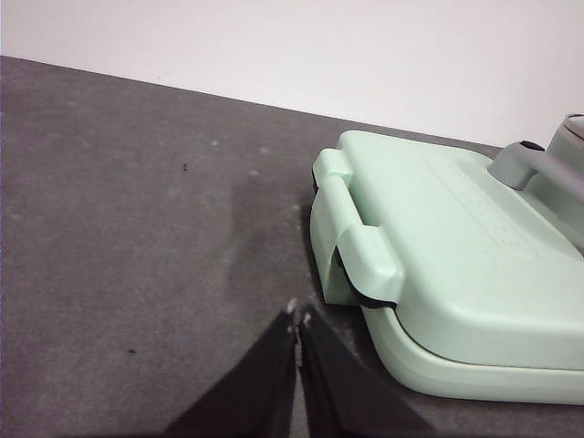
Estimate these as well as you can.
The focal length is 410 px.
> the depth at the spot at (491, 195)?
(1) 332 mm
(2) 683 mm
(1)
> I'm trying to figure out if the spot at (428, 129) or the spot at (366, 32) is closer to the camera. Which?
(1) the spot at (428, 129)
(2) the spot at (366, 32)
(2)
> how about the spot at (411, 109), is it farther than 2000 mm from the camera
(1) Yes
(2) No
(2)
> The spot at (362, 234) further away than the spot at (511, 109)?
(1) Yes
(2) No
(2)
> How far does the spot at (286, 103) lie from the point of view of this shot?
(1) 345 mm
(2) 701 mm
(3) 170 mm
(2)
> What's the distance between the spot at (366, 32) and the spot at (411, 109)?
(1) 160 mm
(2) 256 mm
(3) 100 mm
(1)
